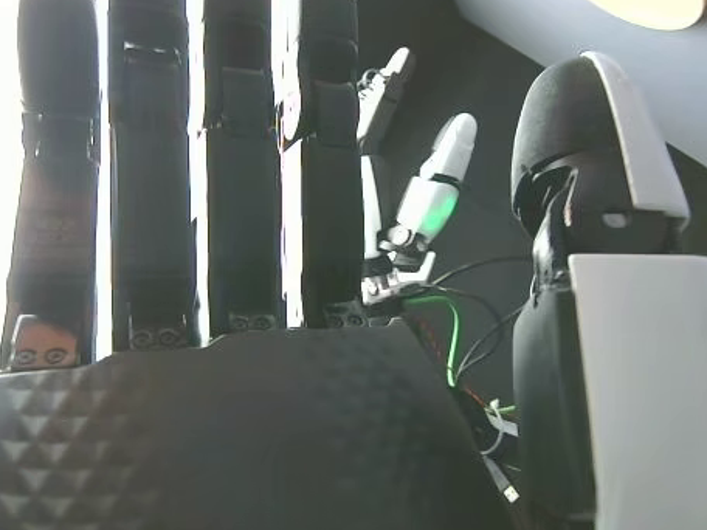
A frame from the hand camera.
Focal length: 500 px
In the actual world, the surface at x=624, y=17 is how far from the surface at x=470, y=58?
Looks like 361 mm.

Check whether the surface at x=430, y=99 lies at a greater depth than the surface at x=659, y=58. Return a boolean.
true

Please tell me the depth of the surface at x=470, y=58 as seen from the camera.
Somewhere near 756 mm.

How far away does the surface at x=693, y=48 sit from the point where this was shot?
392 mm or so.

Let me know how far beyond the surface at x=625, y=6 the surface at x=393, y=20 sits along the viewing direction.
It's 281 mm deeper.

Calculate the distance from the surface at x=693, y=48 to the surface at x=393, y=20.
roughly 397 mm

